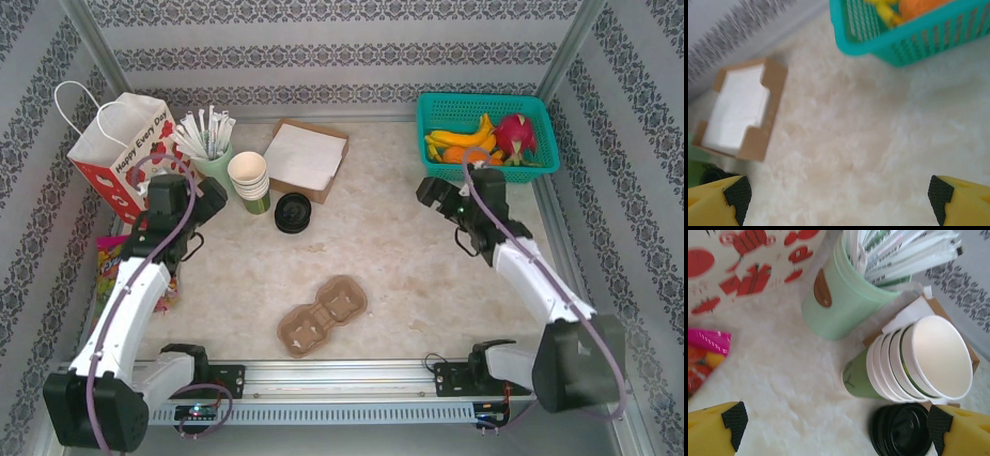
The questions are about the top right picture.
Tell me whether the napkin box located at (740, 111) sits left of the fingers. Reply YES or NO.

YES.

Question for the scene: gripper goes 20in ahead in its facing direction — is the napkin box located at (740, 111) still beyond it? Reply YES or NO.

NO.

